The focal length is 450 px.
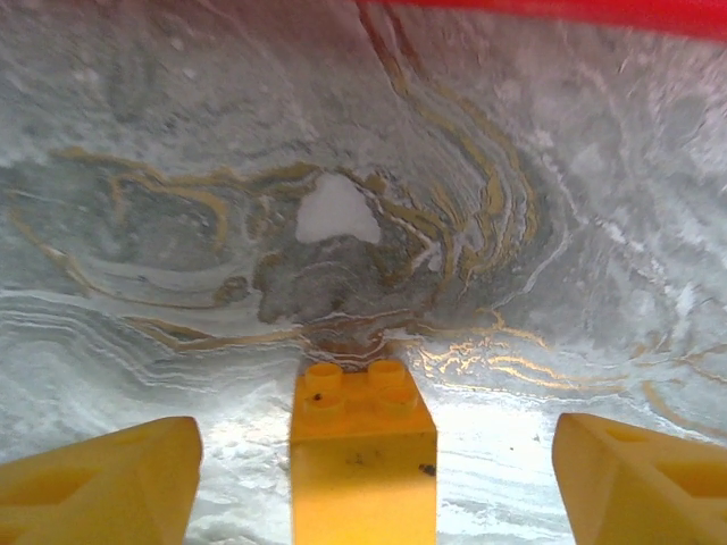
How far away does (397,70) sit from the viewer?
0.11m

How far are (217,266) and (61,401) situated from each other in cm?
5.5

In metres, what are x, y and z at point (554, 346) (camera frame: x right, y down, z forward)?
(0.054, 0.021, 0.128)

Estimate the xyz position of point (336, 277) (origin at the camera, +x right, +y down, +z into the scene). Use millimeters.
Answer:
(-8, 1, 118)

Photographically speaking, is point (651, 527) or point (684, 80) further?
point (684, 80)

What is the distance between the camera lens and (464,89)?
0.11 m

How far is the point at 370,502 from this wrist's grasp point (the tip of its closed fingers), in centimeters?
1.4

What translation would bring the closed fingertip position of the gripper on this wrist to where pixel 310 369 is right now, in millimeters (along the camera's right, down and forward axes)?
(-16, -10, 22)

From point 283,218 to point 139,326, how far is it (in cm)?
4.7

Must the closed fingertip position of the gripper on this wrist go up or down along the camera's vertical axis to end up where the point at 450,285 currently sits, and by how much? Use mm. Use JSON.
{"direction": "up", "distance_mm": 32}

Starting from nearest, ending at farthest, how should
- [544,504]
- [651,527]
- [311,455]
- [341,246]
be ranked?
[651,527], [311,455], [341,246], [544,504]

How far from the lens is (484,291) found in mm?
123

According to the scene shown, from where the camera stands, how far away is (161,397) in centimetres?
11.9

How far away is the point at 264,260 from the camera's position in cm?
11.5

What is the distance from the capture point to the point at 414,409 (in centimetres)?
10.0

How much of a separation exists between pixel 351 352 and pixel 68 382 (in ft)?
0.24

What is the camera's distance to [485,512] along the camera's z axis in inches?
5.36

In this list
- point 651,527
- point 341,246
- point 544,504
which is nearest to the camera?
point 651,527

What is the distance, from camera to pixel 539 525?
5.48 inches

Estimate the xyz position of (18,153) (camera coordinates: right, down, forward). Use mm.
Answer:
(-83, -28, 104)

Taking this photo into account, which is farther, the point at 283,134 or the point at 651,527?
the point at 283,134

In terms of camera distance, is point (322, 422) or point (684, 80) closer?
point (322, 422)

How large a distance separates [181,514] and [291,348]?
0.05 m

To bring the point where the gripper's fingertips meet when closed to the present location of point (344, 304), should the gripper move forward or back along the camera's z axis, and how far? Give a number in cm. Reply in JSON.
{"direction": "forward", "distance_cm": 2.6}

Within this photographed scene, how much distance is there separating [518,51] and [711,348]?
105 mm

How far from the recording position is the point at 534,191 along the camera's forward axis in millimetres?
119

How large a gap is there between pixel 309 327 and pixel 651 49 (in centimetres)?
11.5
